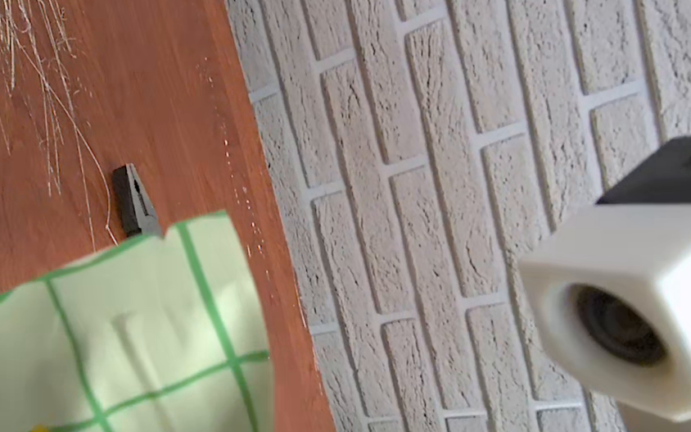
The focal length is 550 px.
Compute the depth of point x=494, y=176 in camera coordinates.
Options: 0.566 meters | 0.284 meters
0.566 meters
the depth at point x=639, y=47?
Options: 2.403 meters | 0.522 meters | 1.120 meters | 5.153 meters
0.522 meters
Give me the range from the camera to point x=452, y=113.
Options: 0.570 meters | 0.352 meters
0.570 meters
